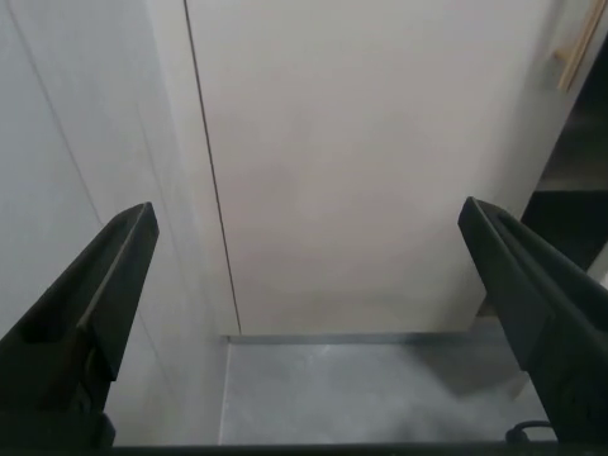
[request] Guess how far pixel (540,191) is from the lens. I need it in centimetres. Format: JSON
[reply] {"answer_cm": 55.3}
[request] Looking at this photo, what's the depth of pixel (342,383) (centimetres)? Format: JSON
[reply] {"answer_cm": 74.7}
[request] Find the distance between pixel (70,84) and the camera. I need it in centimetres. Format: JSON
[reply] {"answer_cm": 26.9}
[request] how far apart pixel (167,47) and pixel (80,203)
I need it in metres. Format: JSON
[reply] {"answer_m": 0.214}
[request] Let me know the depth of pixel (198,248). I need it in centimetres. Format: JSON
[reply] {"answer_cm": 57.0}
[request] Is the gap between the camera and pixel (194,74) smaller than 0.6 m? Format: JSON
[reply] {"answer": true}
